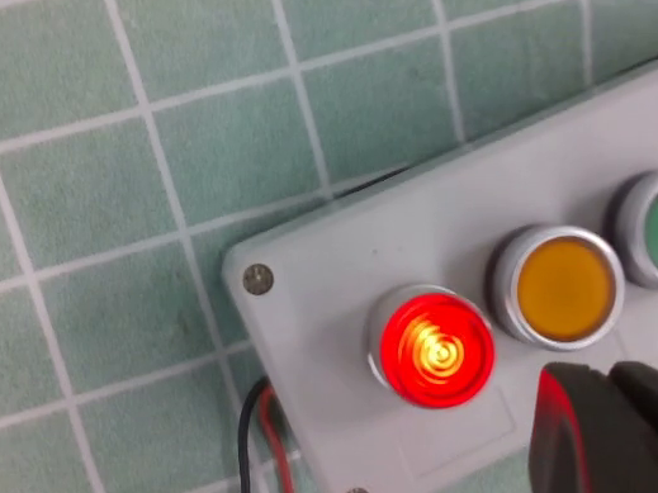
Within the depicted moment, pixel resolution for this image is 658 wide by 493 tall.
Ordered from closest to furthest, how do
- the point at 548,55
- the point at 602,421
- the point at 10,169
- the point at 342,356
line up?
1. the point at 602,421
2. the point at 342,356
3. the point at 10,169
4. the point at 548,55

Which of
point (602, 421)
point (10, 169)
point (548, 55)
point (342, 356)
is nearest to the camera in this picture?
point (602, 421)

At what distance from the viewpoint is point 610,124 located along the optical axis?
184 mm

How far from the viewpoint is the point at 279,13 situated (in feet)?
0.76

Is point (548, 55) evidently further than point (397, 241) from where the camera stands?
Yes

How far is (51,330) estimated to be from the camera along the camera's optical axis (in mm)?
223

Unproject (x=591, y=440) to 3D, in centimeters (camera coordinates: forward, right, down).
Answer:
(9.2, 3.1, 2.3)

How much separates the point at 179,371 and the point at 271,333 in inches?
2.76

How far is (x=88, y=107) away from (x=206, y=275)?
2.35 inches

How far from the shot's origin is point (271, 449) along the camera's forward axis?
0.771ft

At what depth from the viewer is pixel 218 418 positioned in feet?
0.76

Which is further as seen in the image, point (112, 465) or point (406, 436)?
point (112, 465)

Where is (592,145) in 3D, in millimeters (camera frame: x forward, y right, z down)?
(183, 62, -24)

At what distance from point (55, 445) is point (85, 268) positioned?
2.09 inches

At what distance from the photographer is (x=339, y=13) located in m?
0.23

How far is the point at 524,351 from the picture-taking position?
7.06 inches

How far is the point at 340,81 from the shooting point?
235 mm

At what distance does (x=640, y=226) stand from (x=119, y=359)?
14.6 centimetres

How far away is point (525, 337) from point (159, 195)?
0.11 metres

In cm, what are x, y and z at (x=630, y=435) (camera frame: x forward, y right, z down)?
(9.4, 3.6, 2.3)

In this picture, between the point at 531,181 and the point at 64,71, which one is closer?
the point at 531,181

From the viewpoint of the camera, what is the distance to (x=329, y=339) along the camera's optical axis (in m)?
0.17

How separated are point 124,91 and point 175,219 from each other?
40mm
